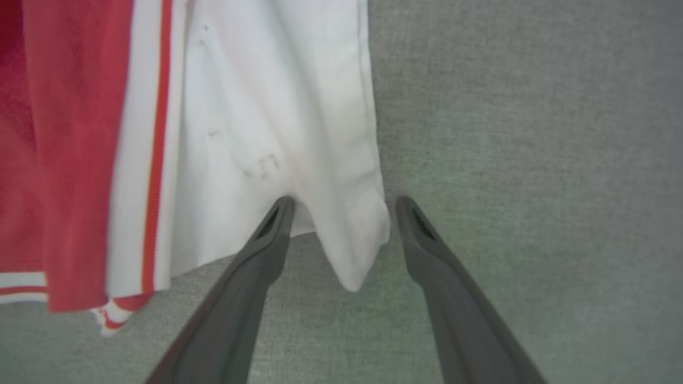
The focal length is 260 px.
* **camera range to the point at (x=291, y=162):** 9.5 cm
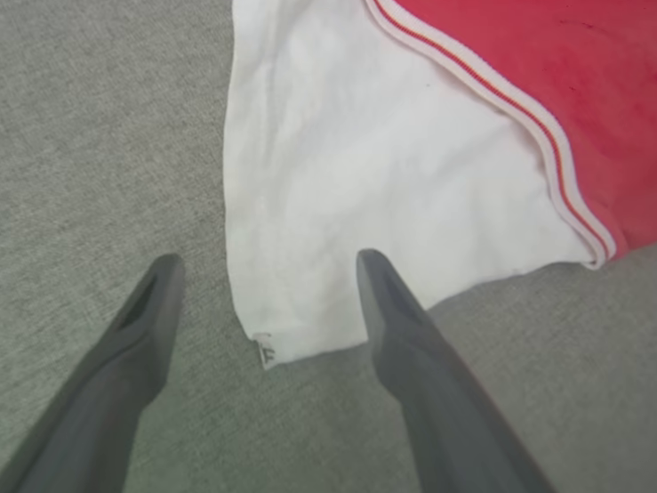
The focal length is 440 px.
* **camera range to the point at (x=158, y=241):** 13.1 cm
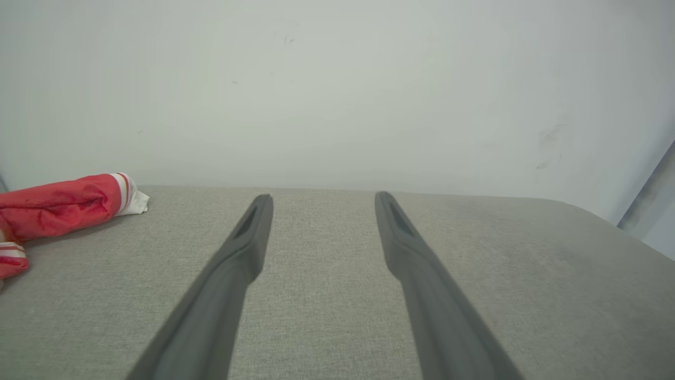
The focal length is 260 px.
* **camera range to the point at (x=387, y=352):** 21.7 cm
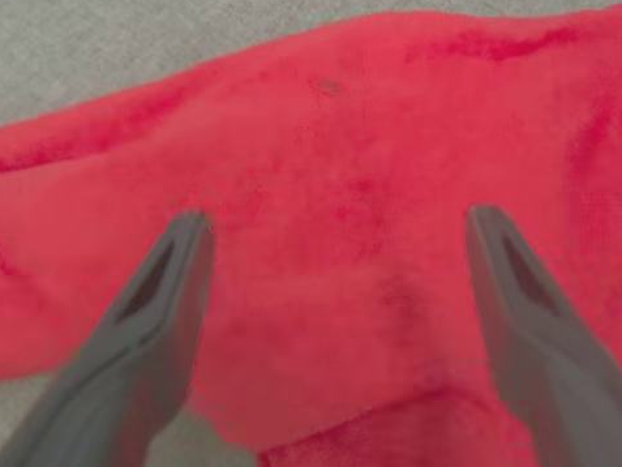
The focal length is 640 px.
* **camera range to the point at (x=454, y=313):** 16.9 cm
